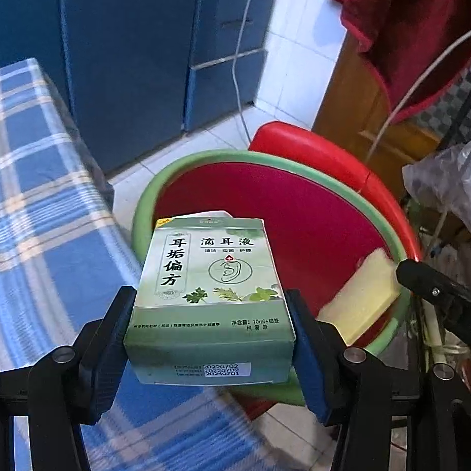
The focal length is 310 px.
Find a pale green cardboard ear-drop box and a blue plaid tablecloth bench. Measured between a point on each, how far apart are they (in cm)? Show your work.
Pale green cardboard ear-drop box: at (212, 302), depth ~ 10.6 cm
Blue plaid tablecloth bench: at (17, 272), depth ~ 14.4 cm
Offset across the image ~ 10.6 cm
Depth offset = 14.4 - 10.6 = 3.8 cm
Total distance = sqrt(offset across the image**2 + depth offset**2) = sqrt(10.6**2 + 3.8**2) = 11.3 cm
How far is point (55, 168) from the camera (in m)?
0.191
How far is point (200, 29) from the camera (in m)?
0.777
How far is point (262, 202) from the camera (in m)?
0.371
